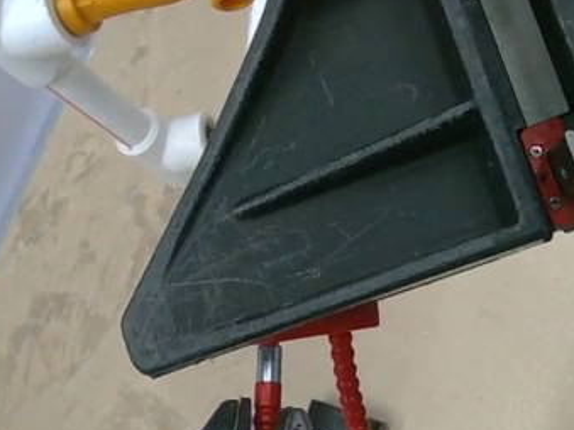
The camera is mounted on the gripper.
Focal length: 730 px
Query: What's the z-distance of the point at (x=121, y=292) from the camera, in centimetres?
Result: 67.4 cm
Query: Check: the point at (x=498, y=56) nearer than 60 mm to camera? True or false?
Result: false
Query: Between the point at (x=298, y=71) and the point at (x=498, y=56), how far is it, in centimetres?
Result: 3.6 cm
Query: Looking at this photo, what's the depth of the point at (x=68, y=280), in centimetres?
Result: 70.6 cm
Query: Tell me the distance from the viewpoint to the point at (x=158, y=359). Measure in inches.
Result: 5.3 in
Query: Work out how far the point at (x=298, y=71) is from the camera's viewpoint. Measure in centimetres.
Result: 13.7 cm
